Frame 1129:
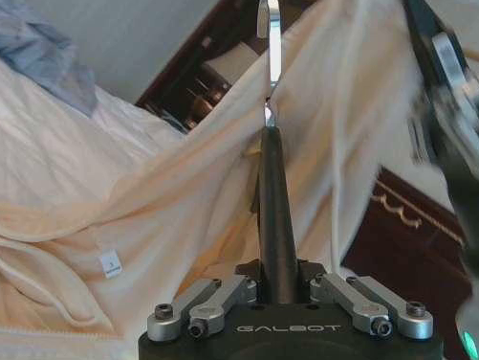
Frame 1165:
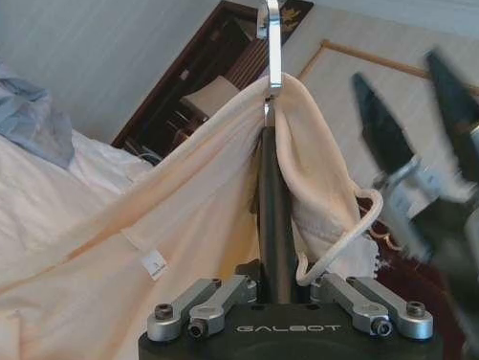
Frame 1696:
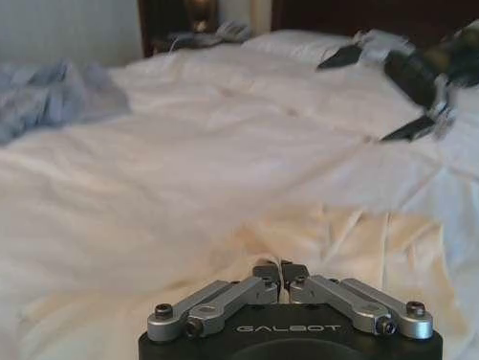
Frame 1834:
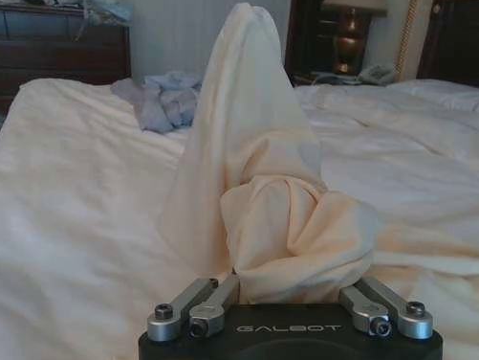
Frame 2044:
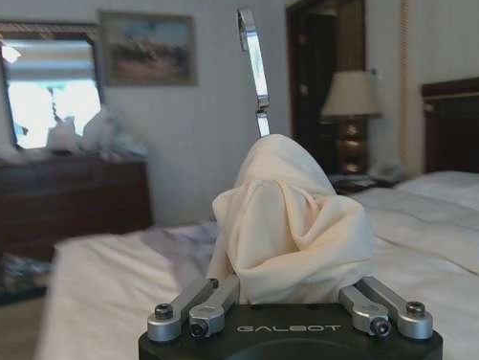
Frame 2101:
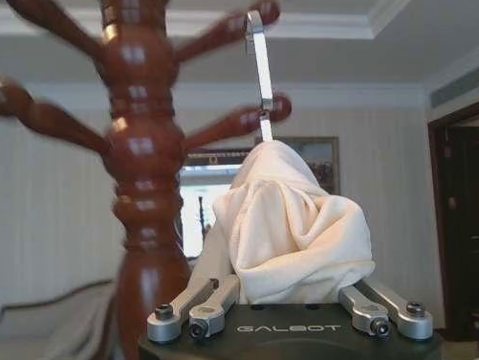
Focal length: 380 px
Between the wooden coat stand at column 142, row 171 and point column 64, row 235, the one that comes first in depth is the wooden coat stand at column 142, row 171.
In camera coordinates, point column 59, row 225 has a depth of 3.3 m.
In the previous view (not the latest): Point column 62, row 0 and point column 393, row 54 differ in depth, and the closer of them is point column 393, row 54.
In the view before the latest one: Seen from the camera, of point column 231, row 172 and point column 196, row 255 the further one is point column 231, row 172.
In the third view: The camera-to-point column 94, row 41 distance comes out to 3.4 m.
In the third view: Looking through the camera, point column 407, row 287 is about 0.5 m away.
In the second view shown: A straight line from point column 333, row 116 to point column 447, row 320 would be 1.3 m long.
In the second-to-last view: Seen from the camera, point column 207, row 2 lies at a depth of 3.4 m.
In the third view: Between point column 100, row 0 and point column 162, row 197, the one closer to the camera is point column 162, row 197.
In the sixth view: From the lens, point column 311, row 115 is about 3.6 m away.
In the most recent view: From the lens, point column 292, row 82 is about 3.5 m away.
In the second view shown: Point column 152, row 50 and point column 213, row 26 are 0.6 m apart.
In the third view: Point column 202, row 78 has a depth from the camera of 1.4 m.
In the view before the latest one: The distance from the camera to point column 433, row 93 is 2.2 m.
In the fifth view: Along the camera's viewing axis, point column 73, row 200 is 2.8 m out.
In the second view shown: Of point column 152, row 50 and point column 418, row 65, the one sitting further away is point column 152, row 50.
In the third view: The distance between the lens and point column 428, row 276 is 0.5 m.
